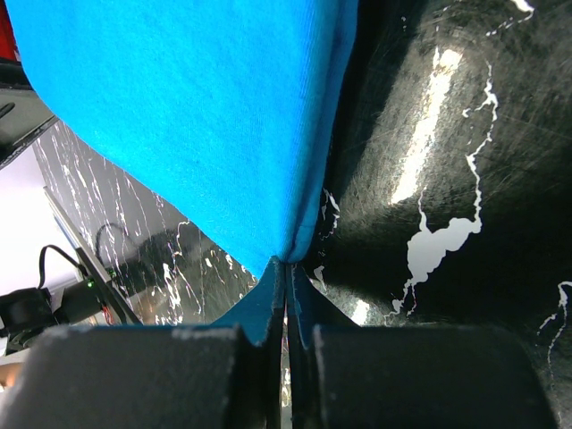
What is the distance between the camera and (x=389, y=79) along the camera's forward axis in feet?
0.297

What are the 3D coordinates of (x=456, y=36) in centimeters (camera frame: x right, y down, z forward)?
(3.6, -4.0, 7.6)

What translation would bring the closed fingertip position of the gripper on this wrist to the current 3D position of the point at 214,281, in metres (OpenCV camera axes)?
(-0.046, 0.021, 0.076)

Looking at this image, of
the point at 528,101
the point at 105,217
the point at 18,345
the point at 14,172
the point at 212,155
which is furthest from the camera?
the point at 14,172

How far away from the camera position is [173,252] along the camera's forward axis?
0.866 ft

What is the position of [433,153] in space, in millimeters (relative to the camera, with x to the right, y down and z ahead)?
(37, -17, 89)

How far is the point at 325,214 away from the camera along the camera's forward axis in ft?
0.415

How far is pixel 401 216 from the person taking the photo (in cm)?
10.3

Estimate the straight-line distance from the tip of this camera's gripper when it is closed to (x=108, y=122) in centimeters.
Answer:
11.2

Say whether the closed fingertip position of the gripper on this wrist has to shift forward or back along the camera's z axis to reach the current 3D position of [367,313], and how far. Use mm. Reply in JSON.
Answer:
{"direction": "back", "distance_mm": 20}

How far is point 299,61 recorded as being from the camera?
0.090m

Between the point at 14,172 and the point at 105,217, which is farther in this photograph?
the point at 14,172

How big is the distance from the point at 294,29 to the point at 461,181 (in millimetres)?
56

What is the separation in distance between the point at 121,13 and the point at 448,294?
0.152 metres

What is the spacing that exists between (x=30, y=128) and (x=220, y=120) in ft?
0.647

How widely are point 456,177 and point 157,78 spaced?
0.114m

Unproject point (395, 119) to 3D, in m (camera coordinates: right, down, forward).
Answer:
(0.028, -0.026, 0.093)

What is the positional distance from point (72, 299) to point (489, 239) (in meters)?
0.631

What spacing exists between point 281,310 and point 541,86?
0.246 feet

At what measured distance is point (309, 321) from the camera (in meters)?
0.079

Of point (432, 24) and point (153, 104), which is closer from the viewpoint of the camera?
point (432, 24)

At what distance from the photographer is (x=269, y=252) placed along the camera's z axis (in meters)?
0.143

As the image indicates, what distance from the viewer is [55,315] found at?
539mm

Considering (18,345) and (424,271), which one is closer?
(424,271)

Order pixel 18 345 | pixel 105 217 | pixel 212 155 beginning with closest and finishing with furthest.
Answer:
pixel 212 155
pixel 105 217
pixel 18 345

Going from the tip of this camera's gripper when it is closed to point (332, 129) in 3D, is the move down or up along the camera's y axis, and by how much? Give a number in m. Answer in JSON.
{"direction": "up", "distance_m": 0.046}

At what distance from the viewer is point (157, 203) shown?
0.252 meters
